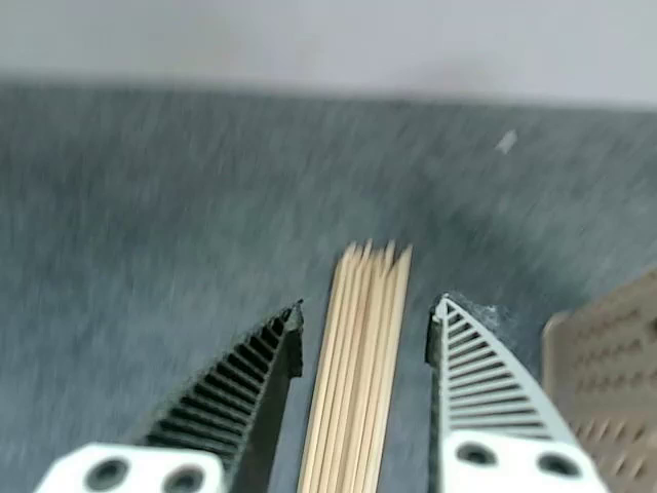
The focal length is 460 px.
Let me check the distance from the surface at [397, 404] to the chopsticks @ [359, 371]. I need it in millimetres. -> 33 mm
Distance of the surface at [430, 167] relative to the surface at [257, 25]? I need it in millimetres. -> 181 mm
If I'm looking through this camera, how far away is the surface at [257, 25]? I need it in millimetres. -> 375 mm
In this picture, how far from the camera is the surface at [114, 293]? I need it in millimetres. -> 358 mm
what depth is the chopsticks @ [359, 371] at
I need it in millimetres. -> 320 mm
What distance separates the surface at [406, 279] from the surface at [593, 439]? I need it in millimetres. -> 148 mm
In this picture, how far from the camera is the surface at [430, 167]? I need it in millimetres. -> 381 mm
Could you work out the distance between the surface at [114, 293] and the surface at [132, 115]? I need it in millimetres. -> 165 mm
